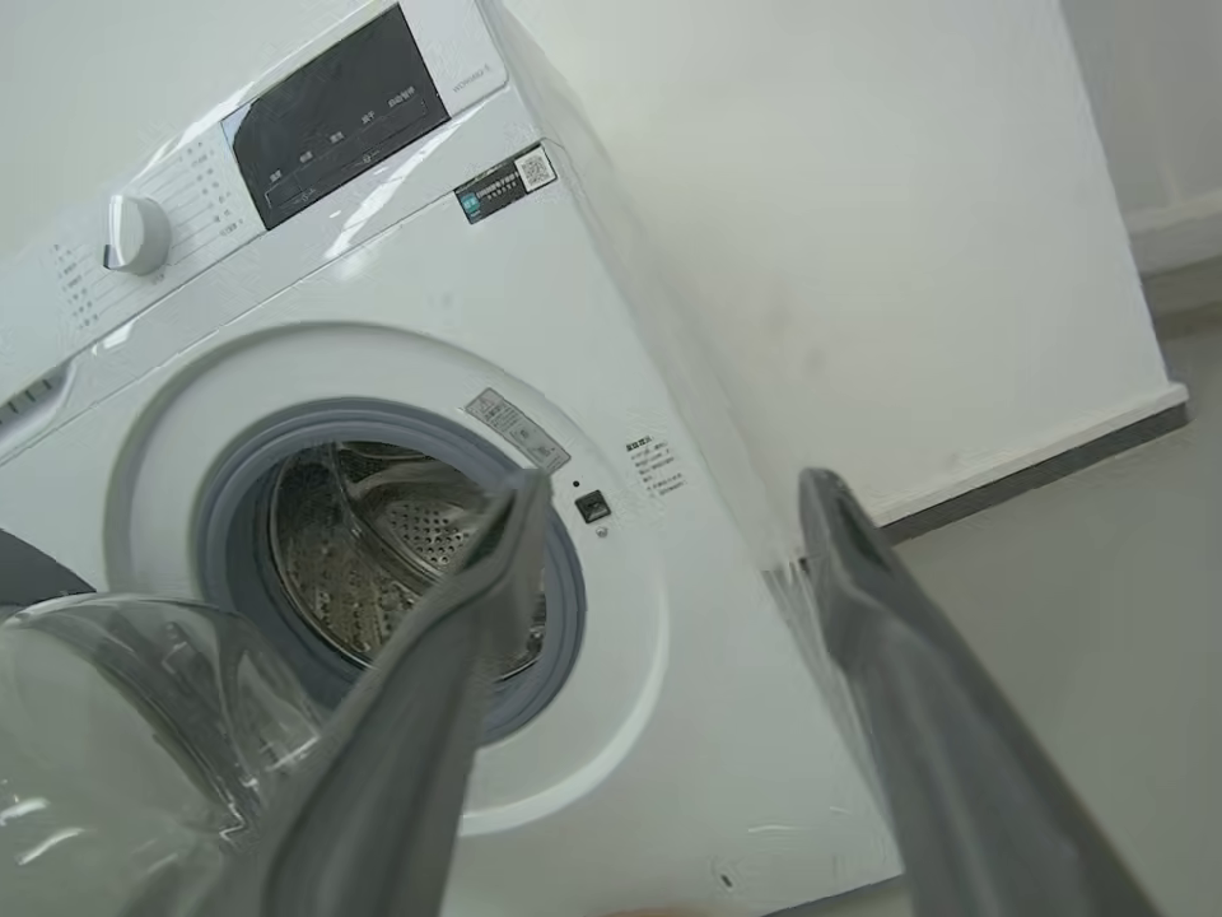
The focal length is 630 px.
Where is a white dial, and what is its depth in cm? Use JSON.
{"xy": [138, 224], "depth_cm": 43.4}
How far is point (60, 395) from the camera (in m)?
0.486
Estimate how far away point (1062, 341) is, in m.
0.997
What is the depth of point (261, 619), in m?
0.572
